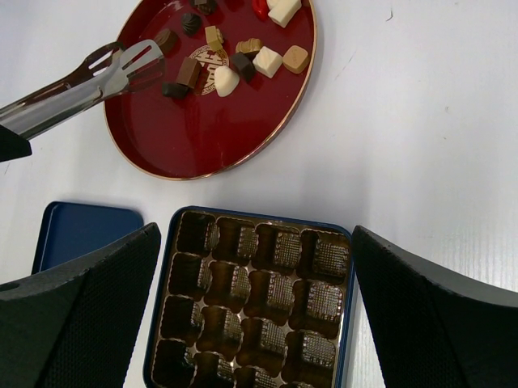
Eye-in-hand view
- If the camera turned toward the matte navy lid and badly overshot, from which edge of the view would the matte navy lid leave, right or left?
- Right
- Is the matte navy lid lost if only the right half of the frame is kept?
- Yes
